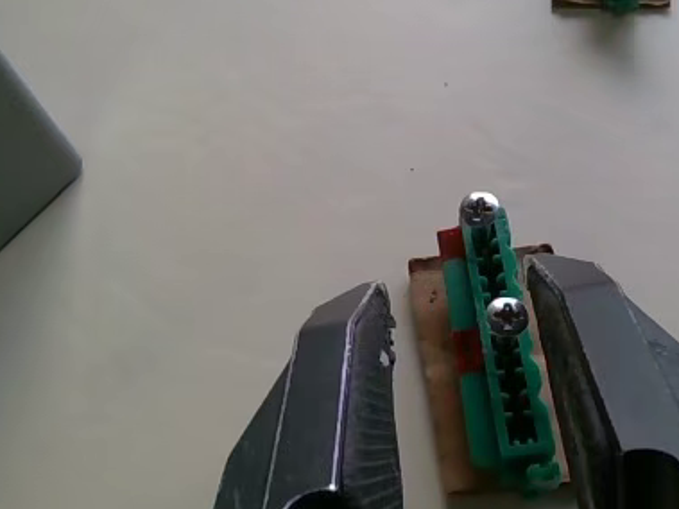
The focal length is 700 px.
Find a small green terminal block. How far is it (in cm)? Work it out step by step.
Position in the image: (506, 414)
Edge pixels: (465, 200), (520, 490)
Apparent size = √((520 − 465)² + (490 − 200)²) = 295 px
Physical size ≈ 4.5 cm
Distance from the camera = focal length × physical size ÷ apparent size = 700 × 4.5 ÷ 295 = 10.7 cm
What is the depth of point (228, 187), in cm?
14.2
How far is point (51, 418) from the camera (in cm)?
12.4
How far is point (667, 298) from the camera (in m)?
0.120
